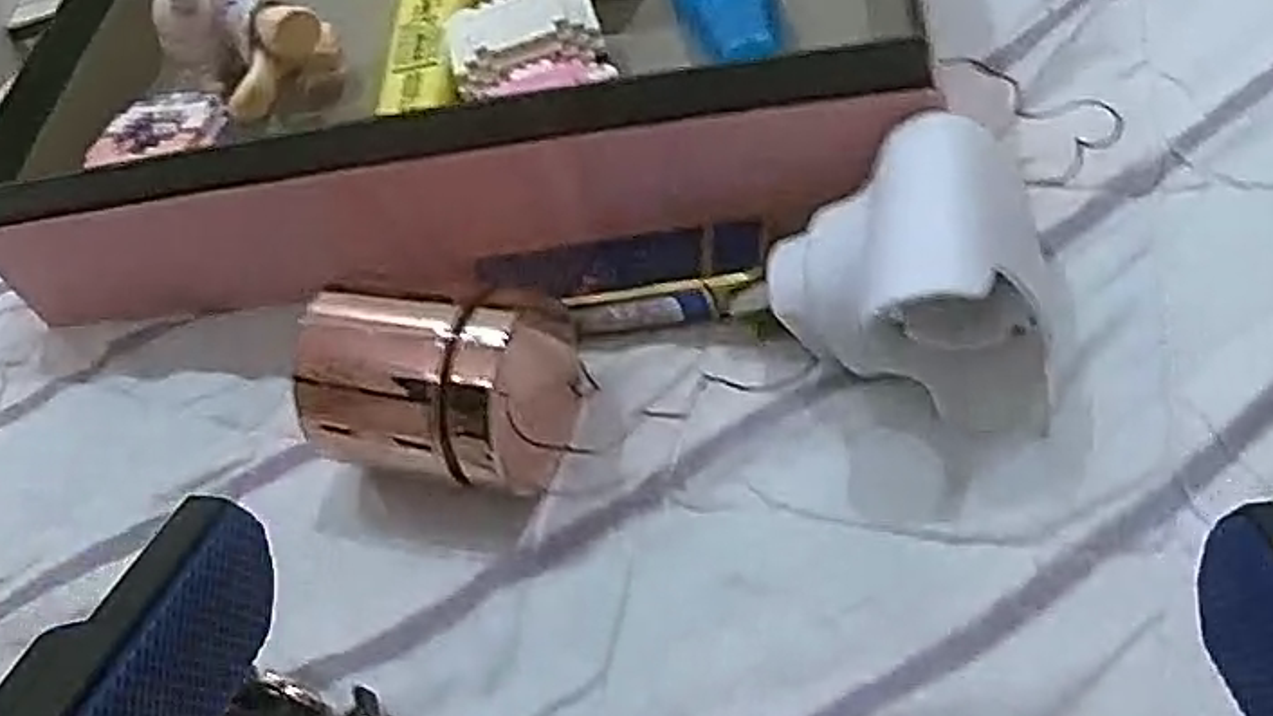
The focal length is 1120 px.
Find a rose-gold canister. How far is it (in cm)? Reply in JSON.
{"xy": [442, 390], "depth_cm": 22.1}
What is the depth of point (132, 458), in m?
0.266
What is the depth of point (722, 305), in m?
0.260
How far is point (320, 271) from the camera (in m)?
0.286
